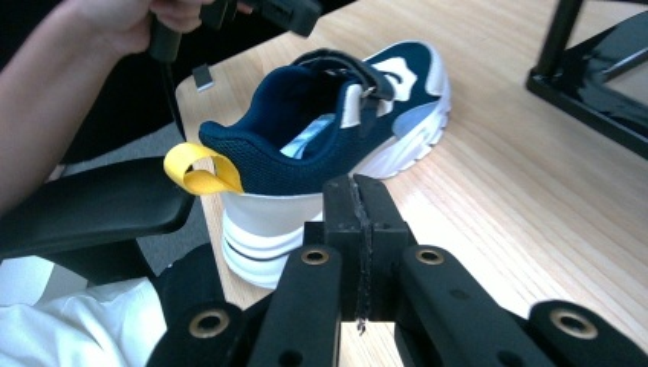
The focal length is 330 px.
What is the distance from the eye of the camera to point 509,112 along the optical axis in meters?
0.26

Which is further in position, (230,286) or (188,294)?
(188,294)

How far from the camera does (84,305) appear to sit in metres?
0.31

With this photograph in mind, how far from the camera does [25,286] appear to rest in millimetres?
785

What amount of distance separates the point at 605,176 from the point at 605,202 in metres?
0.02

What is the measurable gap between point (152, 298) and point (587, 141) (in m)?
0.39

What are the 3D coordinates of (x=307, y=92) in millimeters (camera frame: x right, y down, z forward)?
(-10, -57, 210)

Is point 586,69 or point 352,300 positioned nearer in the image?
point 352,300

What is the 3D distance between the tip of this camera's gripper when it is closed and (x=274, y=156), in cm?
6.5

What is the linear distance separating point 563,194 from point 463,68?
0.493 ft

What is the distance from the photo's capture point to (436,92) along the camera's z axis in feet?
0.80

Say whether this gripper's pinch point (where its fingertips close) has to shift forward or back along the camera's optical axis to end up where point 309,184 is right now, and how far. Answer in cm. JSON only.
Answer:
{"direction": "forward", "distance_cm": 6.5}

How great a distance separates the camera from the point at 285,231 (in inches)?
7.90

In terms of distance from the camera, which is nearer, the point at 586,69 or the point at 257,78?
the point at 586,69

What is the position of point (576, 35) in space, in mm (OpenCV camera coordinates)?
(228, -132, 296)

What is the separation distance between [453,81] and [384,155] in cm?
12.4

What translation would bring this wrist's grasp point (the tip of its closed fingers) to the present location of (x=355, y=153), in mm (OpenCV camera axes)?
(9, -23, 76)

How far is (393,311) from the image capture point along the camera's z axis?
81 mm

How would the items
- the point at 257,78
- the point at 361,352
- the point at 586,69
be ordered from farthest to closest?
the point at 257,78, the point at 586,69, the point at 361,352

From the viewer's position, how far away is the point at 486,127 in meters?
0.26

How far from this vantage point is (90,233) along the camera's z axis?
0.31 metres

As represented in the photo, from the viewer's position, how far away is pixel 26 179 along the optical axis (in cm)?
33.0

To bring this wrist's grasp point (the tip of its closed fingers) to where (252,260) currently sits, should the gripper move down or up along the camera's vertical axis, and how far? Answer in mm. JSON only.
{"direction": "down", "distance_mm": 41}

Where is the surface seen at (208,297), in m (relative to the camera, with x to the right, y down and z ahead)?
(-0.104, 0.104, 0.301)

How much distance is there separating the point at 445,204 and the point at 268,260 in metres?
0.12

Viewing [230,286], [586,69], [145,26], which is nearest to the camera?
[230,286]

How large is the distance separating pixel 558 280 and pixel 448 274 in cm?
15.9
